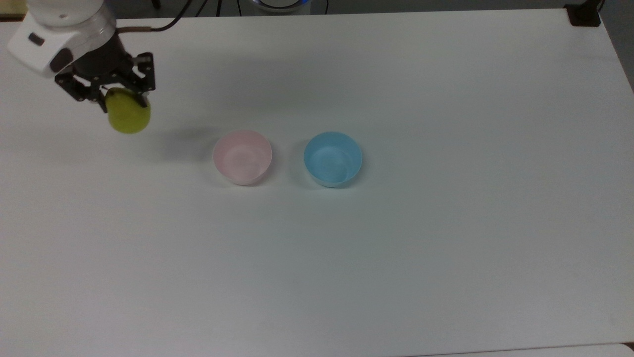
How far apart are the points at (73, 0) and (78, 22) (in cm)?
2.8
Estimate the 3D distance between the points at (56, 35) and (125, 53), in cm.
11.5
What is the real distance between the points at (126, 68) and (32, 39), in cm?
13.7
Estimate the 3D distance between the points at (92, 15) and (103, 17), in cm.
1.9
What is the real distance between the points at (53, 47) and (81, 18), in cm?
4.9
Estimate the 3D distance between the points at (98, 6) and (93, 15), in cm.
1.3
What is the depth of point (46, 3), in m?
0.487
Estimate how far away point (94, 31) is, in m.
0.542
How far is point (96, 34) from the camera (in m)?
0.547
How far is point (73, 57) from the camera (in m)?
0.545
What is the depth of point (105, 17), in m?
0.546
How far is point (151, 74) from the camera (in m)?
0.667
